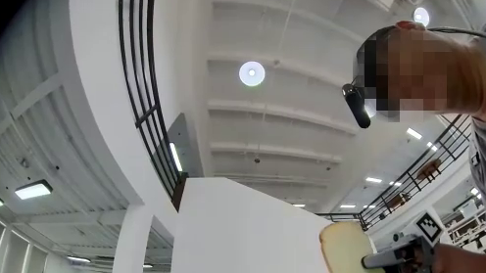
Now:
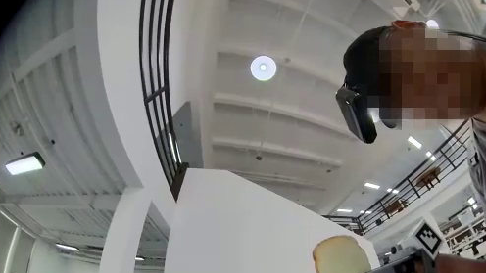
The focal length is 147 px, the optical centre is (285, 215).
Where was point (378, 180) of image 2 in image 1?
[379, 174]
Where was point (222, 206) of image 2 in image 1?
[221, 213]
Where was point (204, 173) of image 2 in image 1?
[203, 182]
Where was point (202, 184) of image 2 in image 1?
[201, 193]
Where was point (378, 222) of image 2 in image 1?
[381, 216]
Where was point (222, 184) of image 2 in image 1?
[221, 191]
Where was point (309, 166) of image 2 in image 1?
[308, 165]
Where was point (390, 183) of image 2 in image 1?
[391, 176]
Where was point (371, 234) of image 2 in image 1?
[375, 229]
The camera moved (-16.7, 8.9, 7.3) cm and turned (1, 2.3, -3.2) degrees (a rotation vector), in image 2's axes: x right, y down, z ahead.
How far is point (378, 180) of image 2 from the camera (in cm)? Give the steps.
Same point in image 1: (379, 174)
Lens distortion: too large to triangulate
Depth ≈ 707.5 cm
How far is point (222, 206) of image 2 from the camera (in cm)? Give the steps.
Same point in image 1: (221, 213)
Lens distortion: small
Corrected for the turn = (221, 213) rotated by (-1, -2.3, 3.2) degrees = (214, 212)
Parallax in x = 214 − 222 = -8 px, too small to triangulate
Depth ≈ 234.1 cm
